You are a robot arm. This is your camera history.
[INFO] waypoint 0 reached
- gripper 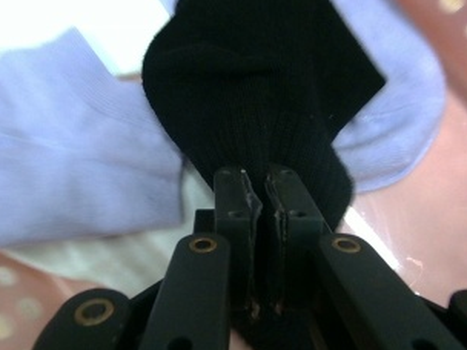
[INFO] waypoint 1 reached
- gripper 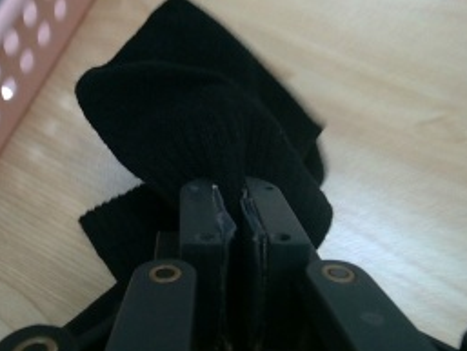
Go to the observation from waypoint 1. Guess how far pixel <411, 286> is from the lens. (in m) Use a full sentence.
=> Seen from the camera, pixel <411, 286> lies at a depth of 0.178 m.
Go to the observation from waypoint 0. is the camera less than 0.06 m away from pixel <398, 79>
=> Nope
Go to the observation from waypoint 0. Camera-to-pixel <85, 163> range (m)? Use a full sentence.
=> Along the camera's viewing axis, pixel <85, 163> is 0.126 m out.
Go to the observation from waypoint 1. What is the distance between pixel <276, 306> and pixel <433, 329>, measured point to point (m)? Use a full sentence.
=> A string stretched from pixel <276, 306> to pixel <433, 329> would measure 0.129 m.
